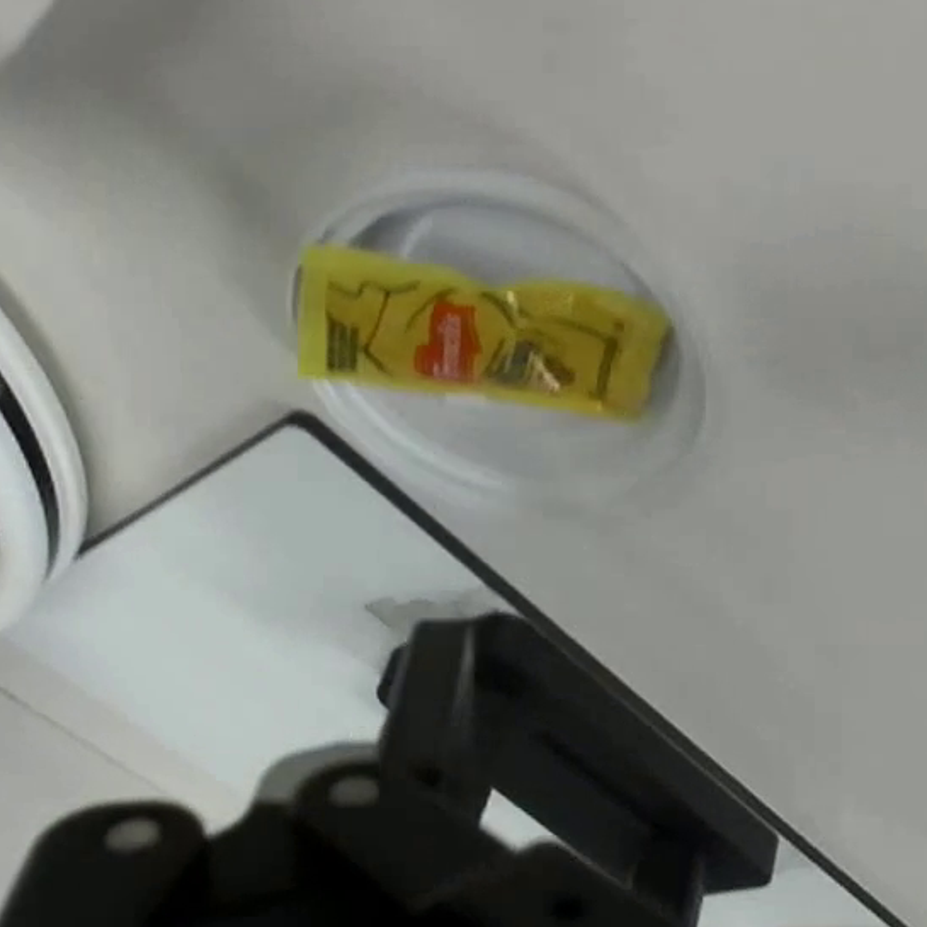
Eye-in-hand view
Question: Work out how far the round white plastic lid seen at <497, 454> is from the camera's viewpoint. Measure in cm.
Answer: 30.6

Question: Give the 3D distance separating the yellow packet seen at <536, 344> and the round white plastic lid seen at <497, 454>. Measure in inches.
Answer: 3.4

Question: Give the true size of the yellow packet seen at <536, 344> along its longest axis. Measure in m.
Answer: 0.067

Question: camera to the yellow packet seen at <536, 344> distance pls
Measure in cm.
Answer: 22.3

